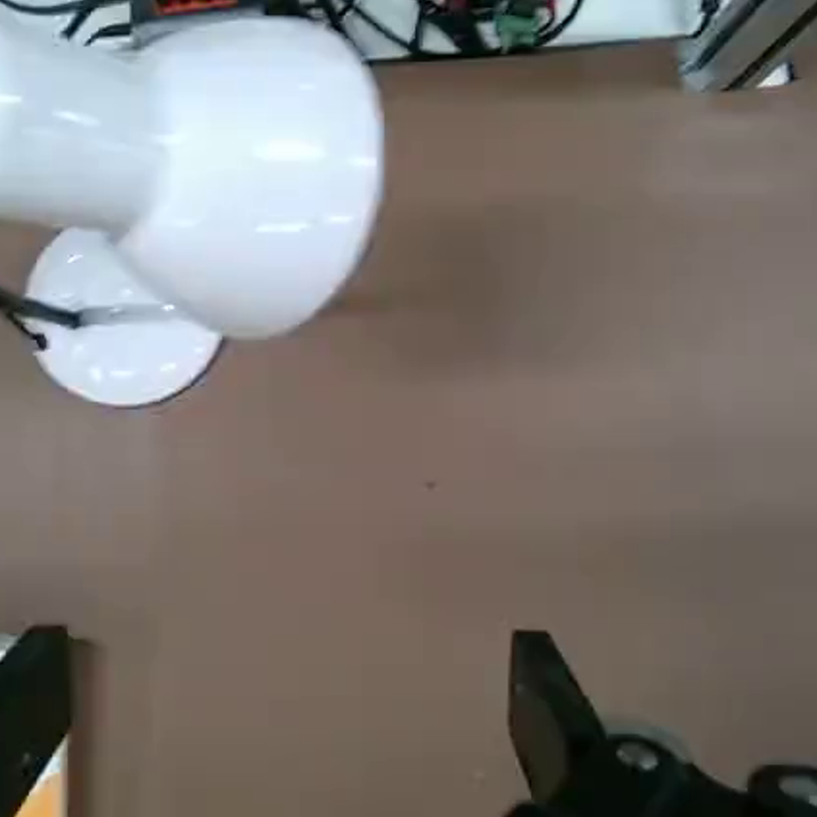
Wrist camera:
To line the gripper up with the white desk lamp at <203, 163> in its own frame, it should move 3cm left and 11cm up.
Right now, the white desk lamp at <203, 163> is 14cm from the gripper tips.
